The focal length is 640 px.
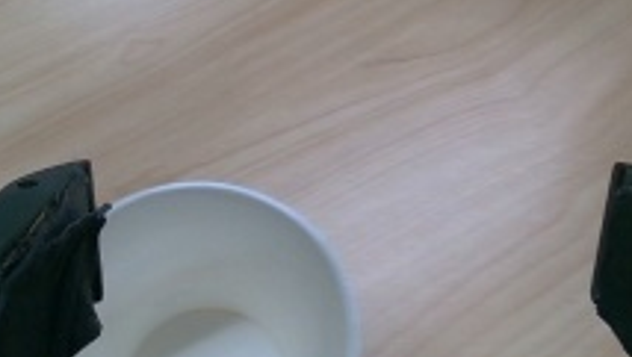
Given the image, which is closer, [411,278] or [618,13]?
[411,278]

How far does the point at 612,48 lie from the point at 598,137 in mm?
51

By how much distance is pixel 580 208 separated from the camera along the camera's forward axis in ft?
0.84

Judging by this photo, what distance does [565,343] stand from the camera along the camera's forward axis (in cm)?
22.8

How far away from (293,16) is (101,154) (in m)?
0.11

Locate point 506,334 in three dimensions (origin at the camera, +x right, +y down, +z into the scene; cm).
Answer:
(6.6, 5.5, 22.8)

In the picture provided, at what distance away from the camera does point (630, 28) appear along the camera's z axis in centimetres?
30.4

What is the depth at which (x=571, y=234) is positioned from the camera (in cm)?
24.9

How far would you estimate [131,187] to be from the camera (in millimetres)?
239

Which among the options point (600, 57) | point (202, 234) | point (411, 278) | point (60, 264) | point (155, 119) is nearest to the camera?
point (60, 264)

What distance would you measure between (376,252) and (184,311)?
7.2 centimetres

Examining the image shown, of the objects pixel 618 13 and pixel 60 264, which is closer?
pixel 60 264

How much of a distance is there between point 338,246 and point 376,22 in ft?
0.36

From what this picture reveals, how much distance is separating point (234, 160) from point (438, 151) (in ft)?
0.27

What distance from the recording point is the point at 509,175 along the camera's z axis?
25.9 cm

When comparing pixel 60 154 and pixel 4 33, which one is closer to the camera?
pixel 60 154

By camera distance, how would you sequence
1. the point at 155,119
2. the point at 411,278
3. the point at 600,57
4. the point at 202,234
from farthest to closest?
the point at 600,57
the point at 155,119
the point at 411,278
the point at 202,234

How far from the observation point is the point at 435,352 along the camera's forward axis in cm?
22.2

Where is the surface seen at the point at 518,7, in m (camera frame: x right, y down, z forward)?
(0.093, -0.079, 0.303)

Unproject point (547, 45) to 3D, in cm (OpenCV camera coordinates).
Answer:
(10.3, -6.0, 29.4)

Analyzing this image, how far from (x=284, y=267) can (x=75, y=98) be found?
0.439 feet

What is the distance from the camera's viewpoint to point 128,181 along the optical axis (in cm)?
24.0

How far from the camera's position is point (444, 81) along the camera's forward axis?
278mm
